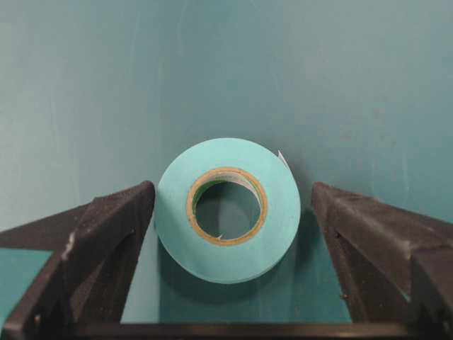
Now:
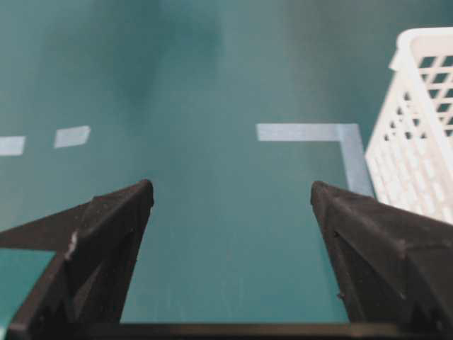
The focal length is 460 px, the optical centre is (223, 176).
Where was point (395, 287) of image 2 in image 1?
on the gripper
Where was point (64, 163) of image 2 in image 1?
out of view
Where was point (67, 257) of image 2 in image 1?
on the gripper
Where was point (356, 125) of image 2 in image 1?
out of view
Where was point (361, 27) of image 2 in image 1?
out of view
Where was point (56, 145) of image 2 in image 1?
out of view
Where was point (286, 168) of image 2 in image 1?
out of view
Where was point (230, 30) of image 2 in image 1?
out of view
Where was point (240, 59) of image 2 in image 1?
out of view
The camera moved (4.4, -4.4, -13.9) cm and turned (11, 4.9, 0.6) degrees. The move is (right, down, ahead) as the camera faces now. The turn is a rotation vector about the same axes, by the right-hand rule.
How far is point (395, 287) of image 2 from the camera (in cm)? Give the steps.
Match in image 1: it moves with the camera, so can't triangulate
Estimated depth ≈ 10.1 cm
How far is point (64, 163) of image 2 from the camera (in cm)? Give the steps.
Match in image 1: out of view, so can't triangulate
Estimated depth ≈ 36.7 cm
